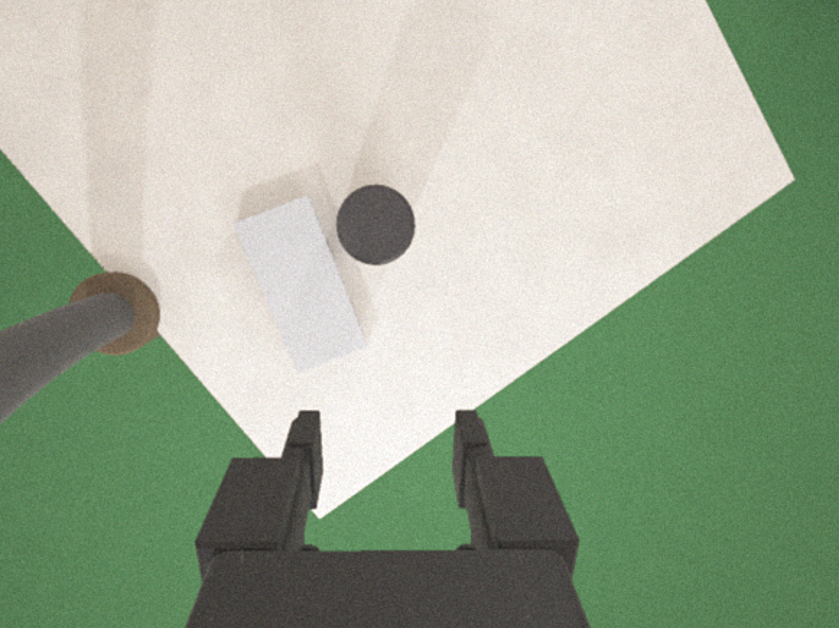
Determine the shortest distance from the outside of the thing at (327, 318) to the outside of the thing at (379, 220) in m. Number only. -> 0.015
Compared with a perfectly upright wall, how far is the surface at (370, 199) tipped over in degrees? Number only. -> 90
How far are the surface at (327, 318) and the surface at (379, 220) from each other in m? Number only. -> 0.147
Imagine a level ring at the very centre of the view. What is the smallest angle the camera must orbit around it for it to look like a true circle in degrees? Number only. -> 12
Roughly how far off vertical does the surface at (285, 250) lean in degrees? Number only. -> 90
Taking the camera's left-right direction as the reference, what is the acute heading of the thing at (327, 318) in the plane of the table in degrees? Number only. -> 70
